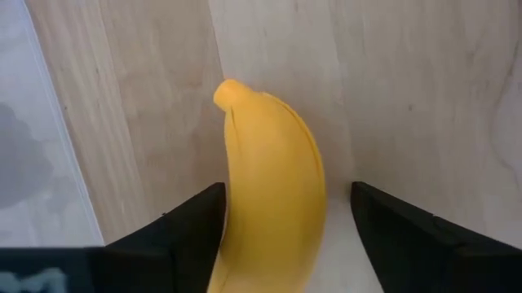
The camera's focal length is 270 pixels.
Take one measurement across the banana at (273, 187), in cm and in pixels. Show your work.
Actual size ≈ 3.6 cm
Opposite edges: (229, 186), (324, 189)
Size in the image = sqrt((324 - 229)^2 + (189 - 186)^2) = 95 px
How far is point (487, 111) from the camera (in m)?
0.10
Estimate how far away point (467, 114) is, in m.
0.10
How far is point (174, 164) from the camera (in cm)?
11.9
